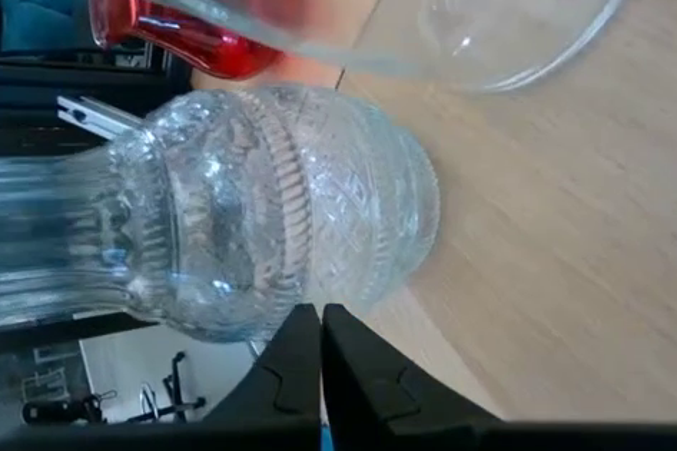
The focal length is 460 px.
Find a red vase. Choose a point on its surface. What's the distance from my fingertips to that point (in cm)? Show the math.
Where the fingertips would meet: at (326, 322), depth ~ 10.9 cm
Red vase: at (228, 55), depth ~ 28.4 cm
Forward = object depth - fingertip depth = 28.4 - 10.9 = 17.5 cm
Right of the fingertips ~ -4.4 cm
Down from the fingertips ~ -13.4 cm
Distance = sqrt(forward**2 + right**2 + down**2) = sqrt(17.5**2 + (-4.4)**2 + (-13.4)**2) = 22.5 cm
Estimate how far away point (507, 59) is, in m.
0.111
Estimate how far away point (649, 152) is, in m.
0.089
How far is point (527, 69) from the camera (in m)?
0.107
